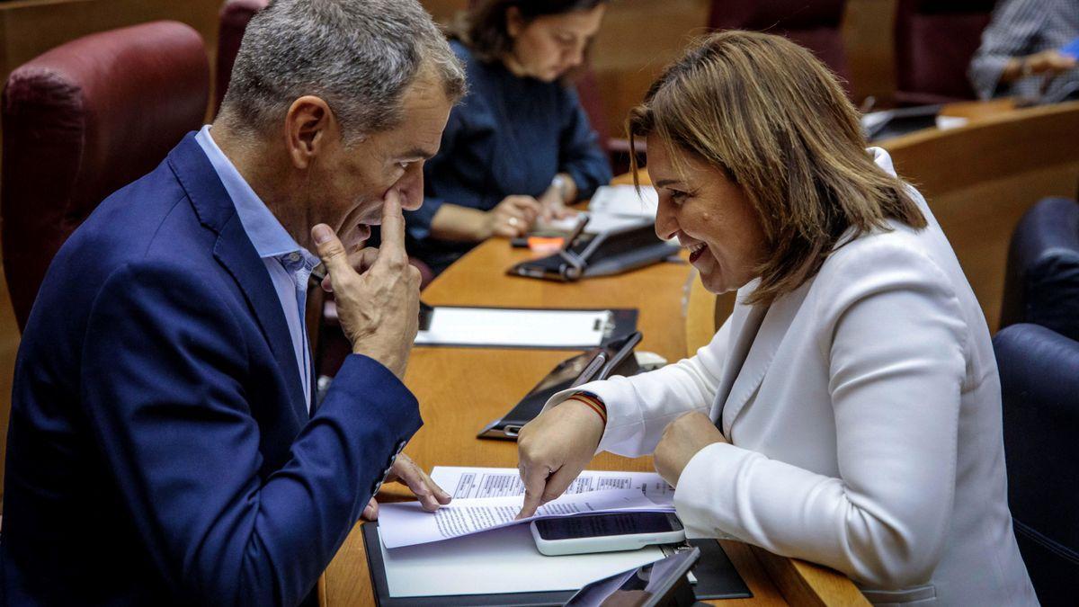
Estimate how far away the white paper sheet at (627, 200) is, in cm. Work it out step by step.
Endpoints: (591, 198), (658, 203)
Physical size ≈ 18.9 cm
Size in pixels = √((658 - 591)² + (203 - 198)²) = 67 px
Focal length ≈ 1040 px
Distance from the camera = focal length · physical size / size in pixels = 1040 · 18.9 / 67 = 293.4 cm
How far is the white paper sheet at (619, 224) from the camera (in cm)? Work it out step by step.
Endpoints: (587, 223), (653, 223)
Physical size ≈ 17.4 cm
Size in pixels = 653 - 587 = 66 px
Distance from the camera = focal length · physical size / size in pixels = 1040 · 17.4 / 66 = 274.2 cm
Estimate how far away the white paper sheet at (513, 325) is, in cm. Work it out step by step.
Endpoints: (427, 326), (611, 329)
Physical size ≈ 35.9 cm
Size in pixels = √((611 - 427)² + (329 - 326)²) = 184 px
Distance from the camera = focal length · physical size / size in pixels = 1040 · 35.9 / 184 = 202.9 cm
